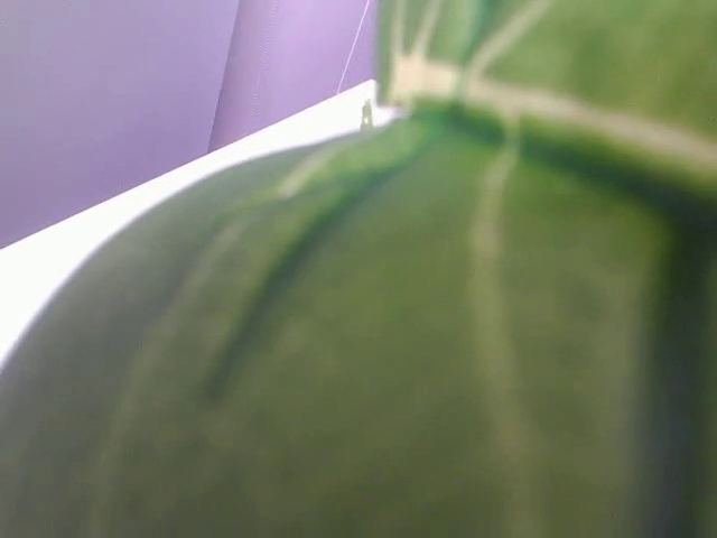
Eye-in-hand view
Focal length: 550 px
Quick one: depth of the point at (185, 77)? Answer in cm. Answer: 91.7 centimeters
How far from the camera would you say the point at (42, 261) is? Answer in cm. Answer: 30.9 centimeters
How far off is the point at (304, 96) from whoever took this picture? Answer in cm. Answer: 137.2 centimeters
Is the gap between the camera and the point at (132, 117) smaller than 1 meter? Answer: yes
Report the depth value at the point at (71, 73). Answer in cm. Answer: 71.3 centimeters
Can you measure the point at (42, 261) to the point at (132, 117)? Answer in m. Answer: 0.603 meters
